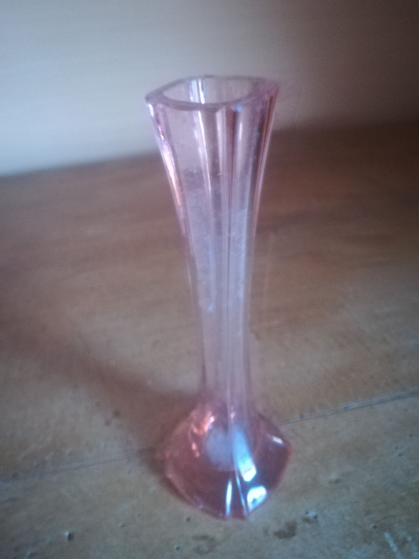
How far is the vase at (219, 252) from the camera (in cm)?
18.5
